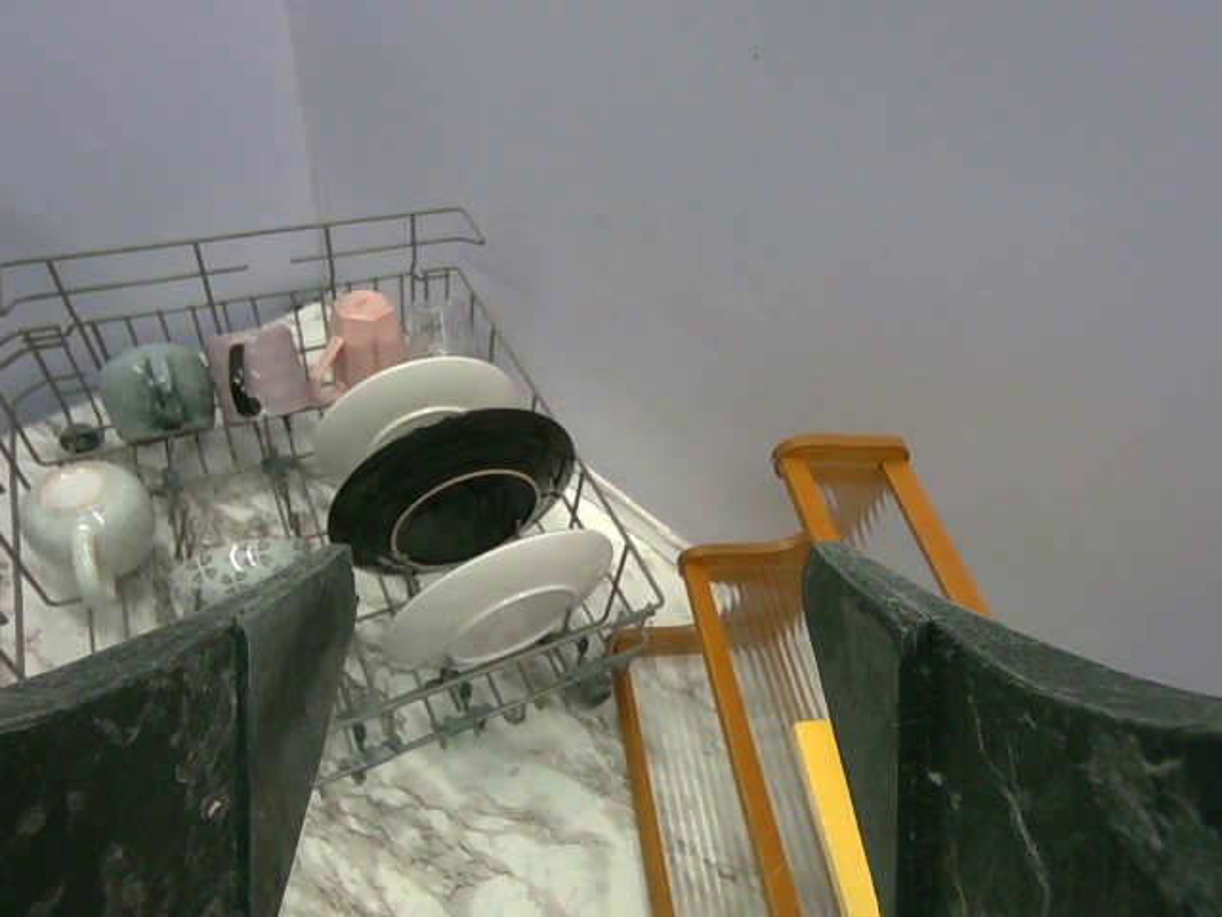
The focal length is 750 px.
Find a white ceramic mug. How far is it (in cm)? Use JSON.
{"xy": [86, 516], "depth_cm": 61.8}
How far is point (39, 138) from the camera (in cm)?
71.4
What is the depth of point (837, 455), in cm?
56.1
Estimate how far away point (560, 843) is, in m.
0.62
